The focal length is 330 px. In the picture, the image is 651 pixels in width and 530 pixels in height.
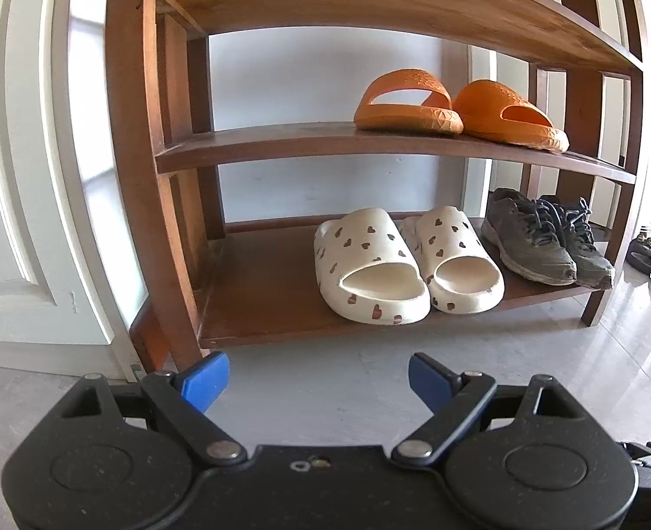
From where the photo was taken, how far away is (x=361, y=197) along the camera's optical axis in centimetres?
70.5

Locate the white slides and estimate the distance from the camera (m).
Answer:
(407, 265), 0.352 m

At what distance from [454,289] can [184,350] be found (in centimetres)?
31.2

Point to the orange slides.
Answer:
[456,109]

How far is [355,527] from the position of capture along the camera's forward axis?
4.0 centimetres

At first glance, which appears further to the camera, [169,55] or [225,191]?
[225,191]

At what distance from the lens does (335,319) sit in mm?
354

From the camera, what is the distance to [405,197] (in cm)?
71.5

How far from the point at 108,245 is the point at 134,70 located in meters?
0.206

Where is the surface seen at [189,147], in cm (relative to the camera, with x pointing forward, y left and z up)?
(25.3, 11.8, 10.3)

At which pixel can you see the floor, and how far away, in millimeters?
[326, 387], 391 millimeters

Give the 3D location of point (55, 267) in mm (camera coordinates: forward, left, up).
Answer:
(272, 304, 2)

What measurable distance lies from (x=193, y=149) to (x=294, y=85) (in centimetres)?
42.6

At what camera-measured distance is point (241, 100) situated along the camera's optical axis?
0.573 metres

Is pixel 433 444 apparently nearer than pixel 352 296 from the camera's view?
Yes

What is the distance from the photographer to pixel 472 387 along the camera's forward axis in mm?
86

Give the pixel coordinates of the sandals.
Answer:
(639, 259)

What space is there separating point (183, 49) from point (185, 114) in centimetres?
9.5

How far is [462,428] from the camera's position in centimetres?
6.7

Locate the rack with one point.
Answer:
(143, 156)

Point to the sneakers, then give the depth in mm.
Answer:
(543, 239), 422 mm

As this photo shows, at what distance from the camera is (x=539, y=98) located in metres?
0.525

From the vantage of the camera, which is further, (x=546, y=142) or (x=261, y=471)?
(x=546, y=142)
